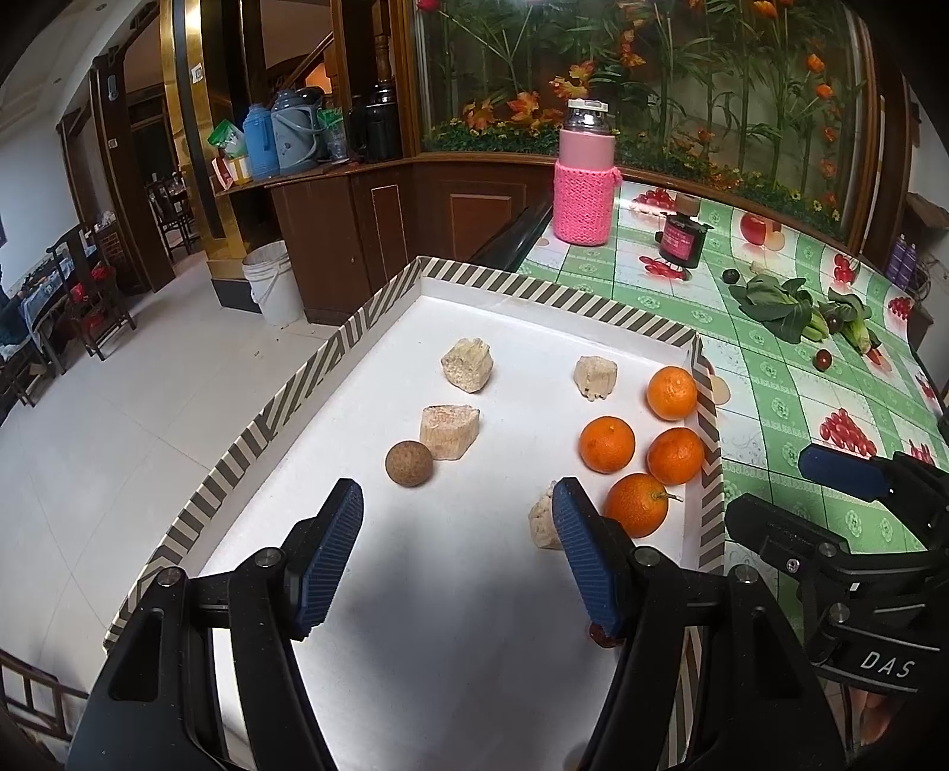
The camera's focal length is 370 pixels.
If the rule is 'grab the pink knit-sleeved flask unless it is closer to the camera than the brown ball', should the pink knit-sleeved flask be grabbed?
Yes.
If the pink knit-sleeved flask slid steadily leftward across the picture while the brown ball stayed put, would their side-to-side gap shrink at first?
Yes.
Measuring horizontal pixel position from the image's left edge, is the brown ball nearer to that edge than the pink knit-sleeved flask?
Yes.
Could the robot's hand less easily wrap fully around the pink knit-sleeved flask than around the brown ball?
Yes.
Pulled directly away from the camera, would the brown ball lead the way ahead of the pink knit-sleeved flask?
No.
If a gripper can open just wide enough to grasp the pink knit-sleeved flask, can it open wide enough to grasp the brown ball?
Yes.
